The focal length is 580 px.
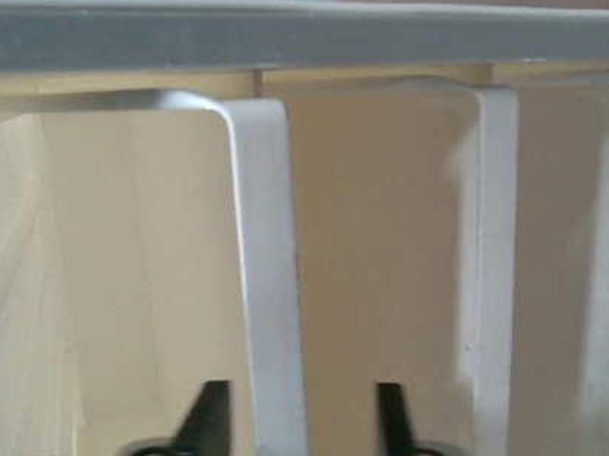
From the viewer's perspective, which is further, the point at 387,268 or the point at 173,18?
the point at 387,268

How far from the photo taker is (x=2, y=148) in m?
0.194

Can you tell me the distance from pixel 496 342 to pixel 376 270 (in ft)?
0.222

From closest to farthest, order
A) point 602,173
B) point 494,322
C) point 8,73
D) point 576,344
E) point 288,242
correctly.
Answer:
point 8,73 < point 288,242 < point 494,322 < point 602,173 < point 576,344

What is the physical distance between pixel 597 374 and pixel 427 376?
6.7cm

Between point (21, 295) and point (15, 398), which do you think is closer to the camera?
point (15, 398)

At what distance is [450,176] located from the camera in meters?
0.163

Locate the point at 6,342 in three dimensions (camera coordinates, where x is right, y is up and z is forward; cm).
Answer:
(-8.4, -3.2, 16.8)

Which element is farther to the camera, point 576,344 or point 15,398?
point 576,344

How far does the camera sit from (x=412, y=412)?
209mm

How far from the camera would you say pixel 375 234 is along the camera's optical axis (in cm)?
21.7

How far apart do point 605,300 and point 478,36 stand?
0.399ft

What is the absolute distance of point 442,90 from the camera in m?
0.149

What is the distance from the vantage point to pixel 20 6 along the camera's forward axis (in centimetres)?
9.3

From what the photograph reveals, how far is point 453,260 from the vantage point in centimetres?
16.9

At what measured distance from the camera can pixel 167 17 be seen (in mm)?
102

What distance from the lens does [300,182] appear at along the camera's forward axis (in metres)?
0.255

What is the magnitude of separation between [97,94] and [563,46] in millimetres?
110

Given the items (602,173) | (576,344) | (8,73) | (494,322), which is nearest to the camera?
(8,73)

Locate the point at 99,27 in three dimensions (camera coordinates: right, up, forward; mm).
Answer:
(-34, 34, 98)

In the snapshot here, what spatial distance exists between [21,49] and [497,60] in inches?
3.95

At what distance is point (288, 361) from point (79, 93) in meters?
0.073

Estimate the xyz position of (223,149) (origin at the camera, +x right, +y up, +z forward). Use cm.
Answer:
(-3.4, 3.4, 24.9)
